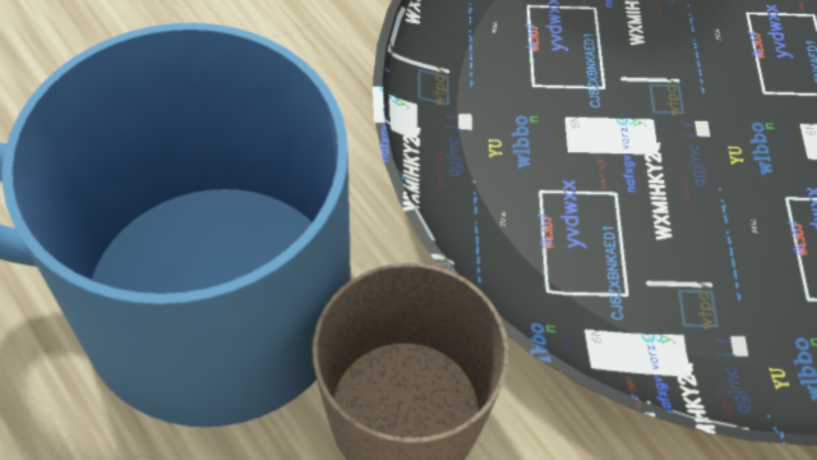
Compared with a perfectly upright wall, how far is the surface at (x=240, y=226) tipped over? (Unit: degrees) 90
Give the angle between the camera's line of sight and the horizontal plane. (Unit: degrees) 59
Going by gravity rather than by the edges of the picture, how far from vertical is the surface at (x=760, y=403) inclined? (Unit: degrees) 69
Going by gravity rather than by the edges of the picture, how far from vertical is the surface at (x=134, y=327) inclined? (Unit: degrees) 0
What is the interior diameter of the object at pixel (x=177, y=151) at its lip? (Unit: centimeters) 8
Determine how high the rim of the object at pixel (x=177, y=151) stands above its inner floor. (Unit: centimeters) 8
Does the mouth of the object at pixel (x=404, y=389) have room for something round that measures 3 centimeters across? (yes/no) Yes
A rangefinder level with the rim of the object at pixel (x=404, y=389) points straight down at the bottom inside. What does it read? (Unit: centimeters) 4
